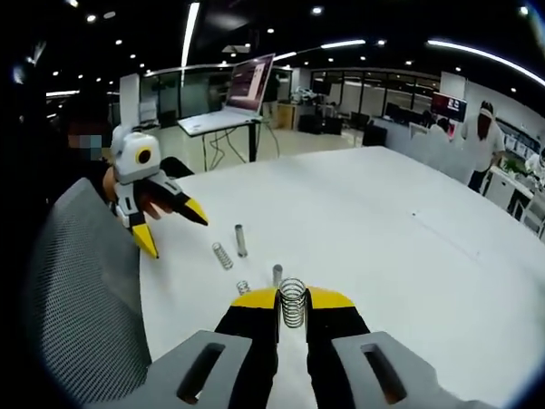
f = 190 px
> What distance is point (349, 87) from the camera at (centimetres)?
433.0 centimetres
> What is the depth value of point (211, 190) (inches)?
19.6 inches
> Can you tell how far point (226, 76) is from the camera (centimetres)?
445.2 centimetres
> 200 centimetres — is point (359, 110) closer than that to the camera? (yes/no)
no
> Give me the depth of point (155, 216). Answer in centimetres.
29.8 centimetres
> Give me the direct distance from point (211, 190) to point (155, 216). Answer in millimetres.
212 millimetres
